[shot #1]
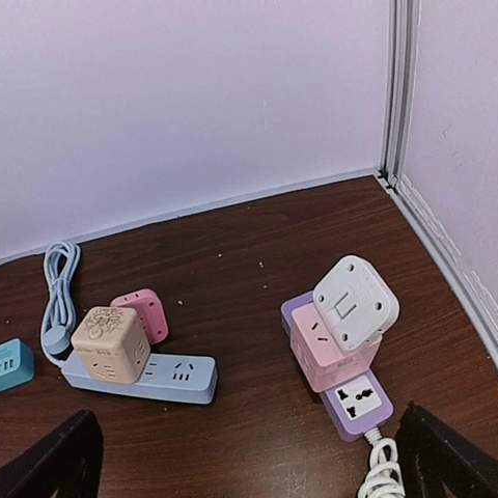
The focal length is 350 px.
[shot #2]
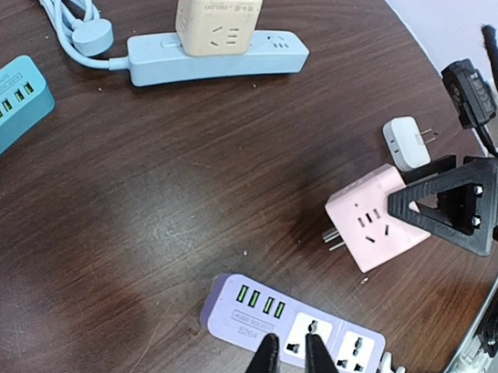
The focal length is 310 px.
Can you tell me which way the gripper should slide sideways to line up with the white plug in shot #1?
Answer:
right
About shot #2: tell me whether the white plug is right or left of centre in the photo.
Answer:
right
